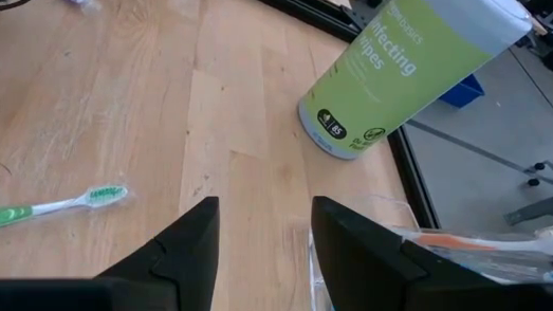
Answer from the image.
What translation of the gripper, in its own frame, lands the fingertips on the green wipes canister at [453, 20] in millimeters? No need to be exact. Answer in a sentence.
The three-part move needed to put the fingertips on the green wipes canister is 169 mm right, 58 mm up and 203 mm forward.
